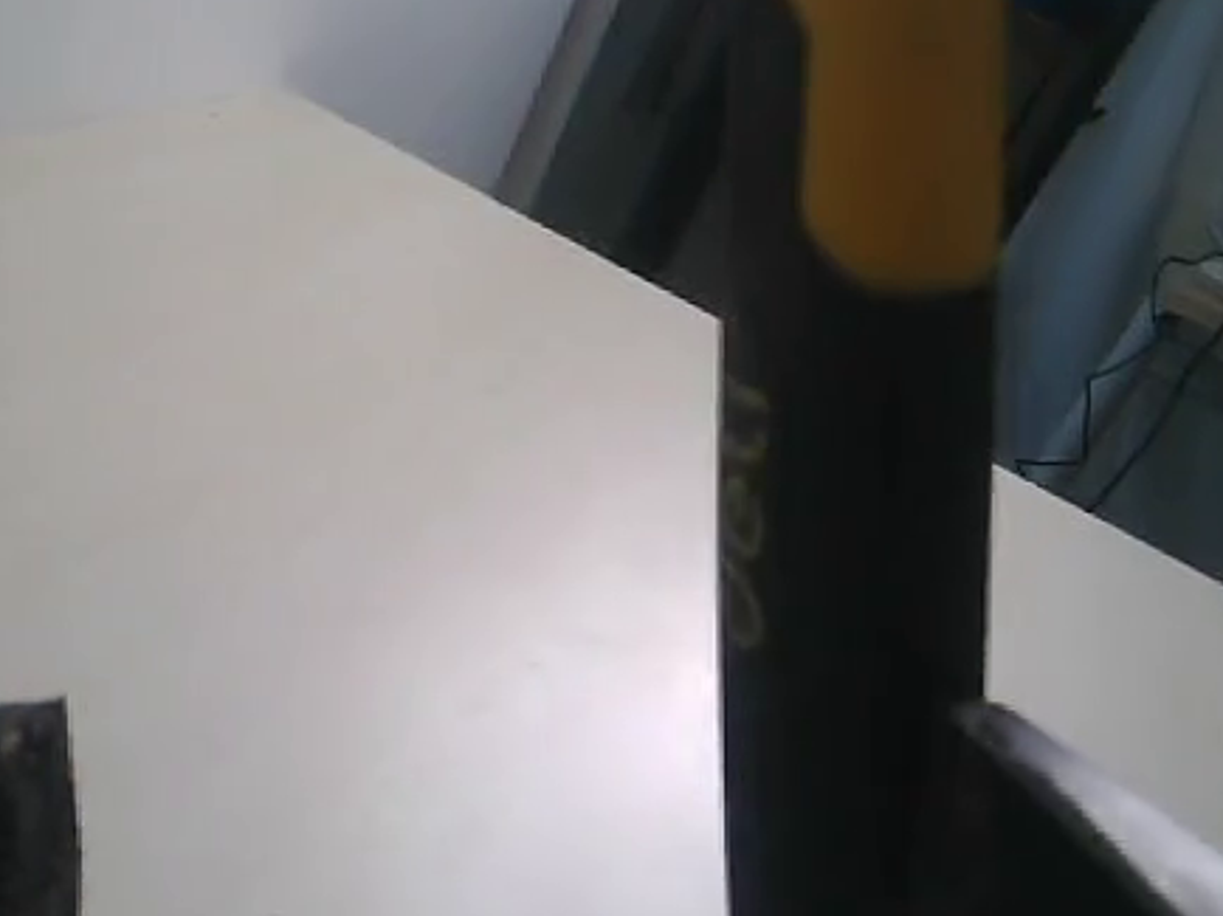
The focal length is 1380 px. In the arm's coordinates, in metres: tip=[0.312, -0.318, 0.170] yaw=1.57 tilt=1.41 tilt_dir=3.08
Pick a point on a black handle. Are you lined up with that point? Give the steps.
Black handle: at (852, 751)
Spot straight below the gripper: below the image
Offset right in the image ≈ 0.019 m
Offset up in the image ≈ -0.007 m (measured in the arm's xy plane; from this camera angle, the point appears above the landing spot)
Image right, in the arm's axes = (cos(yaw), sin(yaw)) = (cos(1.57), sin(1.57)) = (0.001, 1.000)
Image up, in the arm's axes = (-sin(yaw), cos(yaw)) = (-1.000, 0.001)
Move = offset right · image right + offset up · image up = 0.019 · (0.001, 1.000) + (-0.007) · (-1.000, 0.001) = (0.007, 0.019) m
Goal = tip + move = (0.312, -0.318) + (0.007, 0.019) = (0.319, -0.299) m
Length of the move = √(0.007² + 0.019²) = 0.02025 m
Lined up (within 0.02 m)? 0.02025 ≥ 0.02, so no
